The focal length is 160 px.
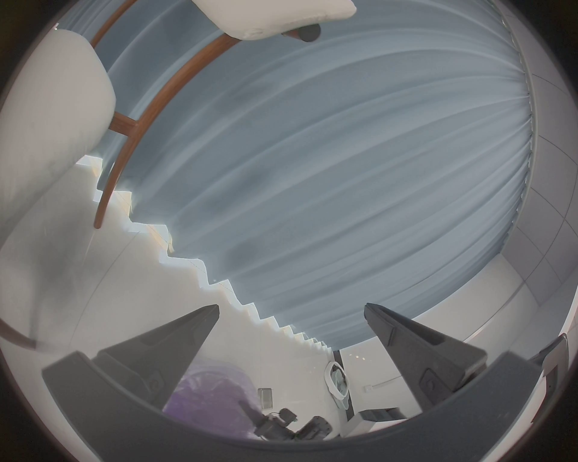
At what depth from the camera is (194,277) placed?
2.035 feet

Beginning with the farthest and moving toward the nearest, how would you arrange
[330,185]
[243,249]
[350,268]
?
[350,268], [243,249], [330,185]

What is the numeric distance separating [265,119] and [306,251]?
0.516 meters

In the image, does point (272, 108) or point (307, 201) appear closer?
point (272, 108)

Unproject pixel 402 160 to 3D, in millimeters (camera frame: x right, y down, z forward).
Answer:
(393, -246, 442)

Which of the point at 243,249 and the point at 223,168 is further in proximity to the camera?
the point at 243,249

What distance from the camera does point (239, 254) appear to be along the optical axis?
2.017 feet

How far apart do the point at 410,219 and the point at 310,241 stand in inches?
17.57

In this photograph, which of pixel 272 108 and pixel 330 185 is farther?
pixel 330 185

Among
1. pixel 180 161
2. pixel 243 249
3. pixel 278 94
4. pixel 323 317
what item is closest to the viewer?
pixel 278 94

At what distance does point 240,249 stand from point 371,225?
542 mm

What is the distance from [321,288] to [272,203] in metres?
0.540

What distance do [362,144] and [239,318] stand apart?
2.990ft

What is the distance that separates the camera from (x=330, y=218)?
522 mm

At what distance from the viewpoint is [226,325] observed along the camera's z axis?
25.23 inches

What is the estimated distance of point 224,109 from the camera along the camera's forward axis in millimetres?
298

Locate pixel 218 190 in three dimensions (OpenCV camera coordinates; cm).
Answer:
(-23.4, -13.8, 48.6)

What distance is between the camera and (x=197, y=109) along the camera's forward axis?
31.4 centimetres

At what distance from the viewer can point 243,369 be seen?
568 mm

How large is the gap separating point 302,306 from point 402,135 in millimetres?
849

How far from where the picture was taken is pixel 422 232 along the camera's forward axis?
0.597m

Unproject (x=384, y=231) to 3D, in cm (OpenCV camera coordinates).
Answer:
(39.8, 0.1, 58.8)

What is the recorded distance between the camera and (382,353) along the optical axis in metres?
1.430
